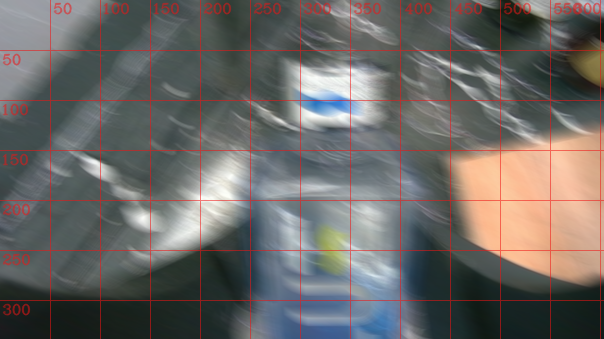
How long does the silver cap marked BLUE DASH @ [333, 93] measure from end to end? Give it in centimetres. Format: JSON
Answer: {"result_cm": 3.0}
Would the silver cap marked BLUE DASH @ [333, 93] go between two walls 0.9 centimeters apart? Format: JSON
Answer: {"result": false}
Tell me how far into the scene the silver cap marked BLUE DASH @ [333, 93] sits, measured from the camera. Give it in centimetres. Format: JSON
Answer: {"result_cm": 10.9}
